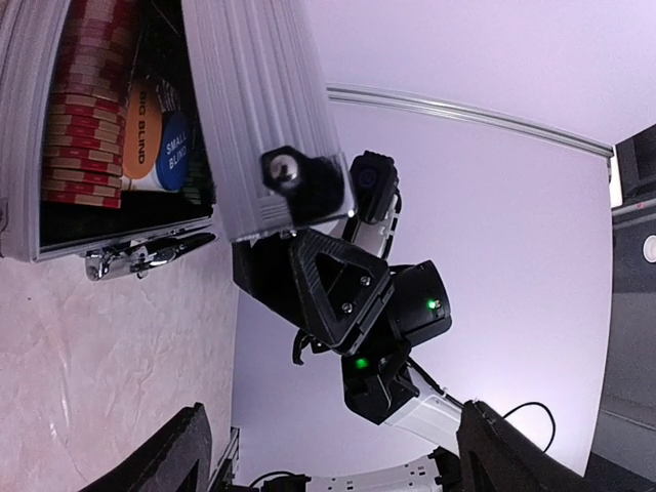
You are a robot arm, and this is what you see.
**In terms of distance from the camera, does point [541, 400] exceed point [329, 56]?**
Yes.

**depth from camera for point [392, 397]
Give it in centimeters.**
33.6 cm.

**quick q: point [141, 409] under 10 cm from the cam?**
No.

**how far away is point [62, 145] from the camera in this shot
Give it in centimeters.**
8.3 cm.

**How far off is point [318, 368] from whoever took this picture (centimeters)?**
69.8 cm.

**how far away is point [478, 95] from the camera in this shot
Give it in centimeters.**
70.6 cm.

